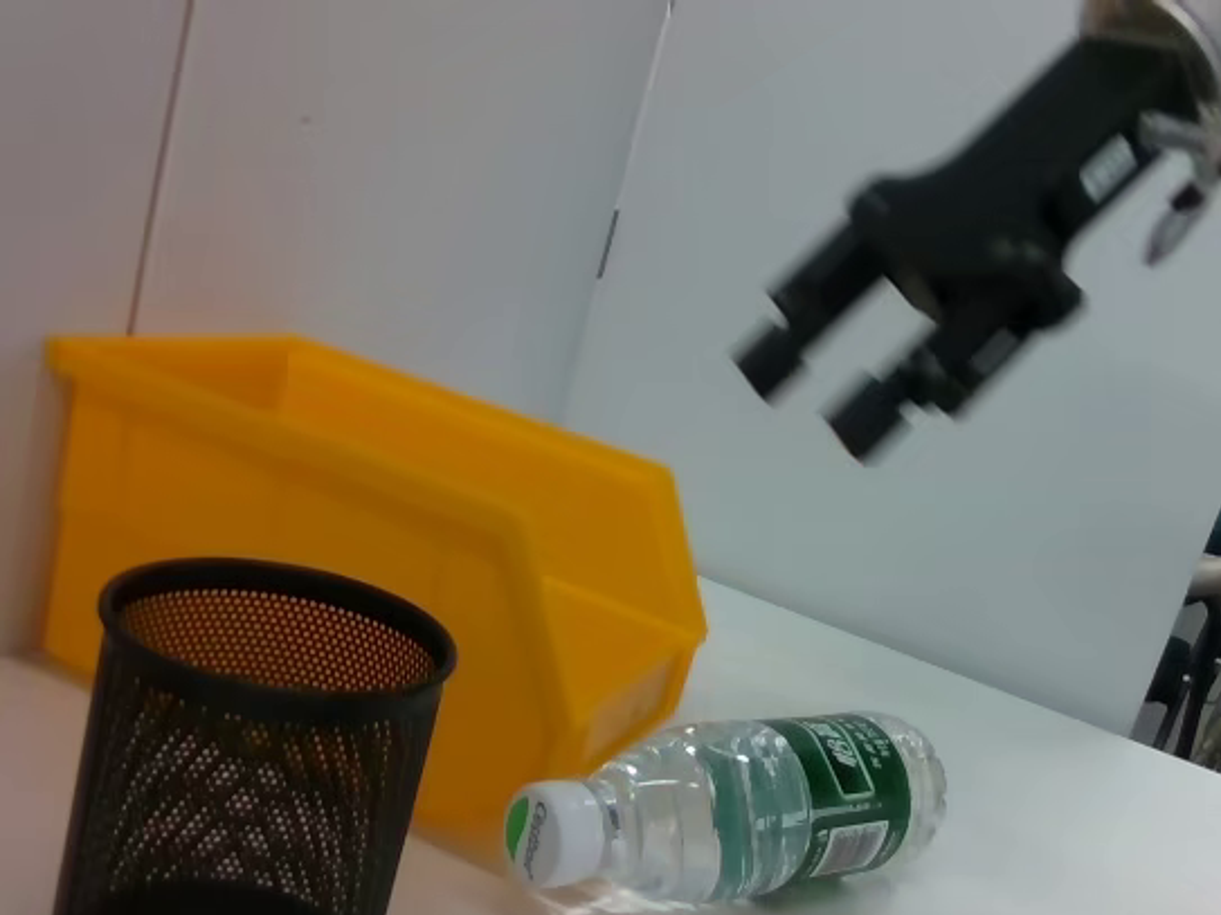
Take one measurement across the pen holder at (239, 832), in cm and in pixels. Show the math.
Actual size ≈ 7.6 cm
Opposite edges: (72, 799), (401, 851)
Size in the image = √((401 - 72)² + (851 - 799)²) = 333 px
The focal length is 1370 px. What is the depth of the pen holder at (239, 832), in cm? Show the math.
Distance from the camera = focal length · actual size / size in the image = 1370 · 7.6 / 333 = 31.3 cm
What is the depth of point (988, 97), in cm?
77.9
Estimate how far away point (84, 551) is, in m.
0.491
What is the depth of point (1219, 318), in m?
0.770
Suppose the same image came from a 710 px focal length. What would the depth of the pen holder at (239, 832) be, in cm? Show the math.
Distance from the camera = focal length · actual size / size in the image = 710 · 7.6 / 333 = 16.2 cm
